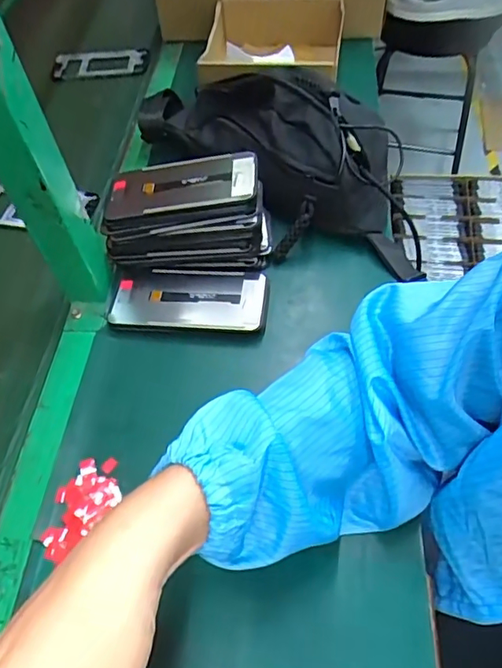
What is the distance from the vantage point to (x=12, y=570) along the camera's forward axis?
1.334 feet

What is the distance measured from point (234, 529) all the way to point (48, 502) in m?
0.223

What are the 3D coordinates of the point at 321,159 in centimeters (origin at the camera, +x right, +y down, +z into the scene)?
(7.3, -18.1, 53.6)

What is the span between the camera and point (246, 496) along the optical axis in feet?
0.907

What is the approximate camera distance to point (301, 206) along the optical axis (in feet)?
1.819

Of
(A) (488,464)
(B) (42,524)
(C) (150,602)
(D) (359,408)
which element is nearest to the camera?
(C) (150,602)

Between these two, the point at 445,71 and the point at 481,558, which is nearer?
the point at 481,558

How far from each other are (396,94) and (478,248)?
96.8cm

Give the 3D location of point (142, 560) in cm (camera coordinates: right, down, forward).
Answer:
(-5.3, 11.2, 25.5)

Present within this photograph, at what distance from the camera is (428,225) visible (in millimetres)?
1223

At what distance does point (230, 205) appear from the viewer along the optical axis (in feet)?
1.657

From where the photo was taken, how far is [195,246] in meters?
0.536

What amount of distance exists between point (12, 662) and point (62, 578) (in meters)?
0.037

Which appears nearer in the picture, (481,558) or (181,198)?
(481,558)

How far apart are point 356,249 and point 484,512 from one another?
323mm

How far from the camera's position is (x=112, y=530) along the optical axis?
0.862ft

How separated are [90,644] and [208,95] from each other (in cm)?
59.0

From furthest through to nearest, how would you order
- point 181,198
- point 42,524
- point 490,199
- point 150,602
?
point 490,199
point 181,198
point 42,524
point 150,602

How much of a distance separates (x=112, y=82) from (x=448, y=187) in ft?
2.828

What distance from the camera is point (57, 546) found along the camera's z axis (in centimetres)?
41.3

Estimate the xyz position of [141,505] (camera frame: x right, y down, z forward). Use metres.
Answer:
(-0.058, 0.091, 0.272)

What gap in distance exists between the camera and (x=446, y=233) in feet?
3.899

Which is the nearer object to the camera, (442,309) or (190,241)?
(442,309)
